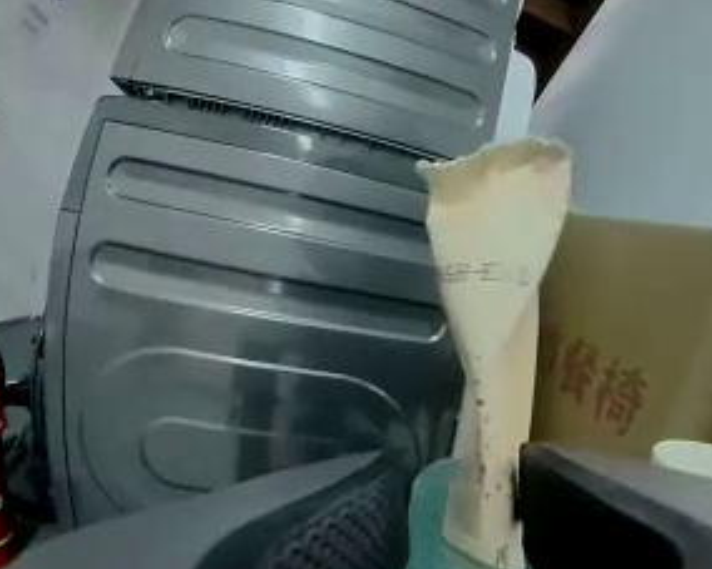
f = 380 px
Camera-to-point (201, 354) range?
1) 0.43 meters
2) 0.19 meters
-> 1
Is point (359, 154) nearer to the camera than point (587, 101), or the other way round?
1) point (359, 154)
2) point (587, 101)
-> 1
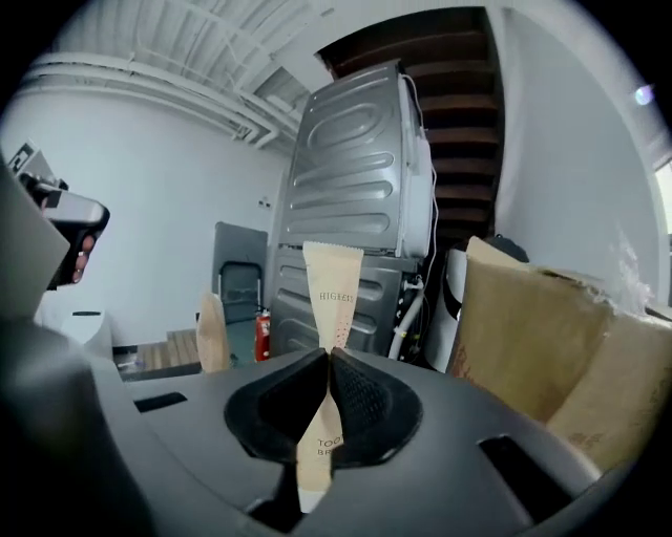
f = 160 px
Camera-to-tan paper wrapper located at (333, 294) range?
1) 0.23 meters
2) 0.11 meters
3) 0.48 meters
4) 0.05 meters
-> 2
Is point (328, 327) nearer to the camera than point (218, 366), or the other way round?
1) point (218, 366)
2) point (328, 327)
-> 2
